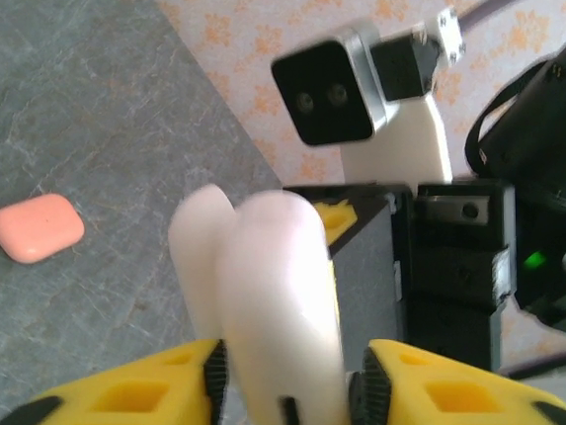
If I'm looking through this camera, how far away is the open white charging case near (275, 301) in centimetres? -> roughly 7.1 centimeters
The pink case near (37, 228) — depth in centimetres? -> roughly 28.7 centimeters
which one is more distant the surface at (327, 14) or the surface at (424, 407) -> the surface at (327, 14)
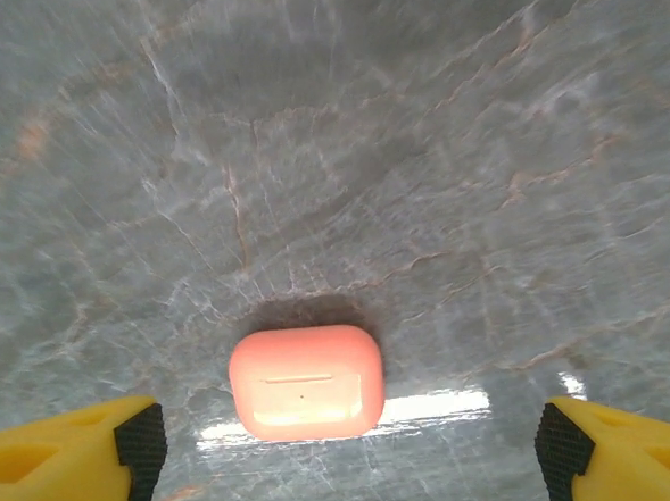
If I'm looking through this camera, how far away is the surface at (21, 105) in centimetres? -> roughly 18.1 centimeters
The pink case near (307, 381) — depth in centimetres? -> roughly 16.6 centimeters
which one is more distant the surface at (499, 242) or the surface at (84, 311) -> the surface at (84, 311)
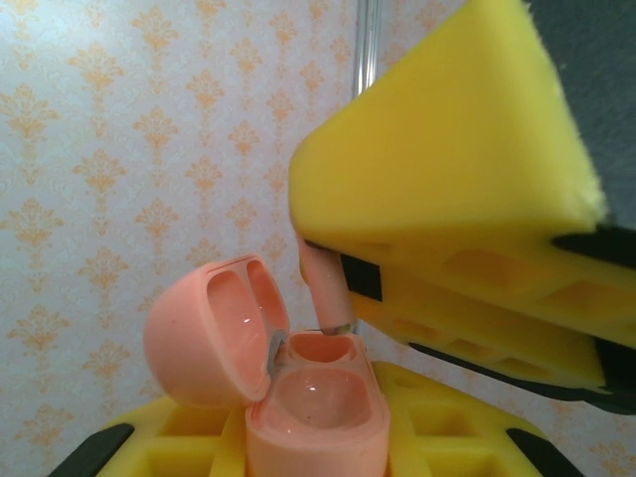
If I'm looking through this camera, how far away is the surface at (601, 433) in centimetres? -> roughly 56.3 centimeters
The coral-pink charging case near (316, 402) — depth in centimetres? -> roughly 6.7 centimeters
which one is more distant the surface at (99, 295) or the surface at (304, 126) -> the surface at (304, 126)
